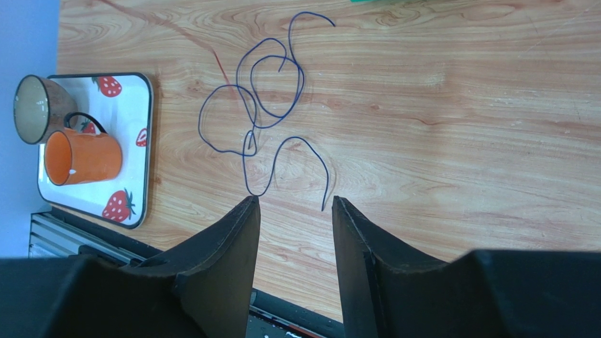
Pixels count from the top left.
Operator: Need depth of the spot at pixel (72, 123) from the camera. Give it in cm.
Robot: Approximately 59.3 centimeters
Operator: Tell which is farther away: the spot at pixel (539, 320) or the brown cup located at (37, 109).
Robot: The brown cup located at (37, 109)
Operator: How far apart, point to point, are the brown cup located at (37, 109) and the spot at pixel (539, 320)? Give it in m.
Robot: Approximately 0.789 meters
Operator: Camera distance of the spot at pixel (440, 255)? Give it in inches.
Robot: Approximately 12.8 inches
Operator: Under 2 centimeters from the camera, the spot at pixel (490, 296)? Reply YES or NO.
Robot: NO
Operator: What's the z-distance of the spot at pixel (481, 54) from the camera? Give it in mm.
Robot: Approximately 302 millimeters
